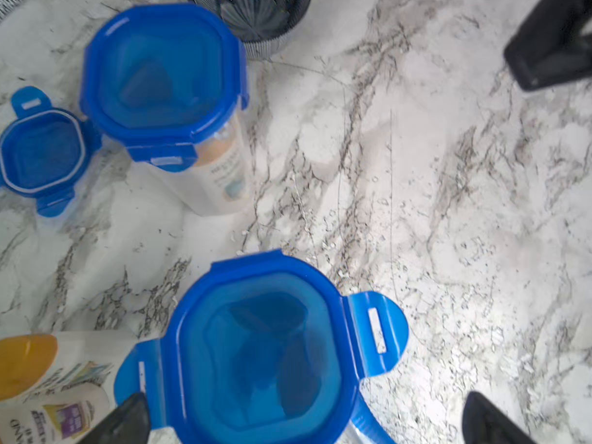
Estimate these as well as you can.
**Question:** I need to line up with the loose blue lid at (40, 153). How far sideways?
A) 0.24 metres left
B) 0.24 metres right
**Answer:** A

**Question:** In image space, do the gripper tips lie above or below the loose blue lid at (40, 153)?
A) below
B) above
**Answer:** A

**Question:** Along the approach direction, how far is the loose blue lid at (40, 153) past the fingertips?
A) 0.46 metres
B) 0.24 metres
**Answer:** B

